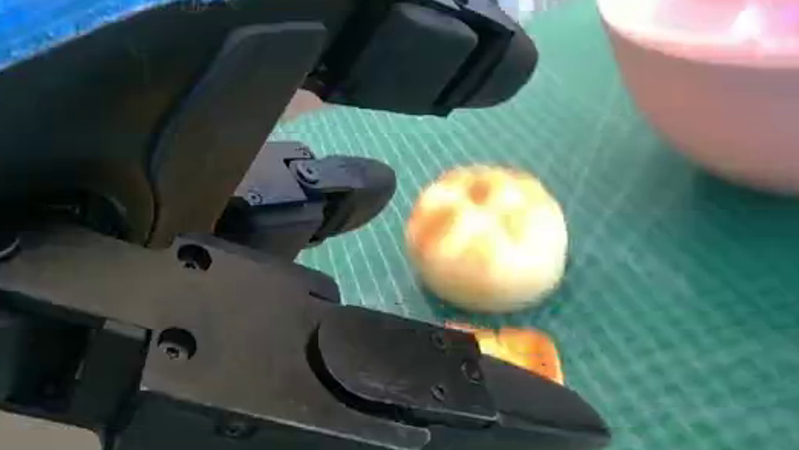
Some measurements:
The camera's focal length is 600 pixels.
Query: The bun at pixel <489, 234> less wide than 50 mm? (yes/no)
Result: no
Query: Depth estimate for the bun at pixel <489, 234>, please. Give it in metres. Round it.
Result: Depth: 0.28 m.
